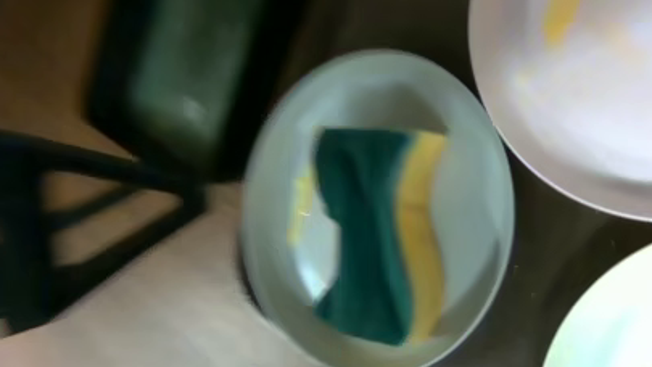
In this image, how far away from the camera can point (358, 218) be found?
0.284 m

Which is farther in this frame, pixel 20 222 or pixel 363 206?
pixel 363 206

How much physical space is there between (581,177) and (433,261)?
0.297ft

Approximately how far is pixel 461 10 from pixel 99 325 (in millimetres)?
424

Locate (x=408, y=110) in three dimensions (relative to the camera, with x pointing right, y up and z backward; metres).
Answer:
(0.050, 0.044, -0.311)

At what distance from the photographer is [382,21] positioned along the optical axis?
330 millimetres

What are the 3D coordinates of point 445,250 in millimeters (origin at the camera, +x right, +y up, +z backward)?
(67, -38, -287)

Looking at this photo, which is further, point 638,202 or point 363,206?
point 363,206

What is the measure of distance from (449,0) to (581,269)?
16.8cm

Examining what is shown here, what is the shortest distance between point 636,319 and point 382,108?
183 millimetres

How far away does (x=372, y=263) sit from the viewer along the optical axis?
0.902 feet

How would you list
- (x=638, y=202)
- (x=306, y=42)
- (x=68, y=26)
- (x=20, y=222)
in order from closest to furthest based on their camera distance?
(x=20, y=222), (x=638, y=202), (x=306, y=42), (x=68, y=26)

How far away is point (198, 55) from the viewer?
1.441ft

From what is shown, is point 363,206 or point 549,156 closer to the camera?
point 549,156

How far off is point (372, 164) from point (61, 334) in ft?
1.391

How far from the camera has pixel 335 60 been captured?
350mm

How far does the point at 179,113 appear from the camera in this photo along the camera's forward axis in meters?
0.450

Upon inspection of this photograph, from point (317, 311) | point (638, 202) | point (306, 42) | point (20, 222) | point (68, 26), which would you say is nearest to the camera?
point (20, 222)

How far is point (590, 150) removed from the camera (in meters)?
0.239

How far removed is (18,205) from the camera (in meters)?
0.185

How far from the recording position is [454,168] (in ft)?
0.945

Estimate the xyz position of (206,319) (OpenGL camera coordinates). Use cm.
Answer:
(-9.1, -10.6, -41.2)

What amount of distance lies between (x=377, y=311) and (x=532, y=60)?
15.1 cm
